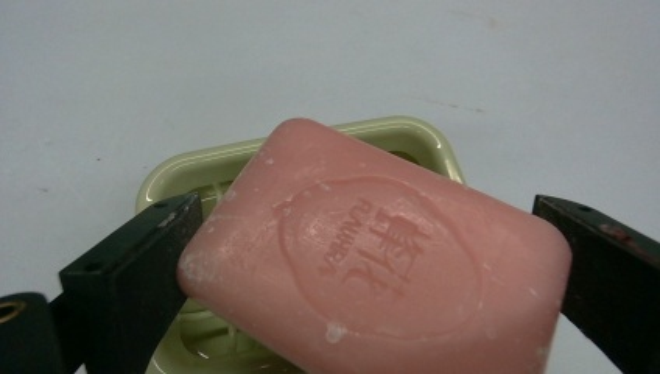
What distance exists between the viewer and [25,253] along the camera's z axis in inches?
5.74

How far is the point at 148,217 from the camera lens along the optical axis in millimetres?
75

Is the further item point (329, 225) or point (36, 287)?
point (36, 287)

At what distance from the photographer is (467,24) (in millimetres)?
207

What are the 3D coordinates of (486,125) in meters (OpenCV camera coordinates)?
(0.082, -0.032, 0.176)

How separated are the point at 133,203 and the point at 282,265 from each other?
0.123 metres

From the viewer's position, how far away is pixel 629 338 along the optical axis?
6.5 cm

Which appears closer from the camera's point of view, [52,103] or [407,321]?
[407,321]

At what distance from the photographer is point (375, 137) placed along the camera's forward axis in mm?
138

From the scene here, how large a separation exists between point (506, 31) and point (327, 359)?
0.723ft

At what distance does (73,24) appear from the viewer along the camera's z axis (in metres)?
0.203

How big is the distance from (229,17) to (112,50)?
7.0 cm

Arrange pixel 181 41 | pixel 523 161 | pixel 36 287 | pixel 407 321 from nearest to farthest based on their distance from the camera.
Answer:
pixel 407 321
pixel 36 287
pixel 523 161
pixel 181 41

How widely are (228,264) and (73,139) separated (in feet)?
0.511

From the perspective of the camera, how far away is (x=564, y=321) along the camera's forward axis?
0.449 feet

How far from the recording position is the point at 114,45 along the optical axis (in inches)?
7.73

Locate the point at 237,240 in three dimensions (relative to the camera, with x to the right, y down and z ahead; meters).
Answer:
(-0.019, 0.011, 0.068)

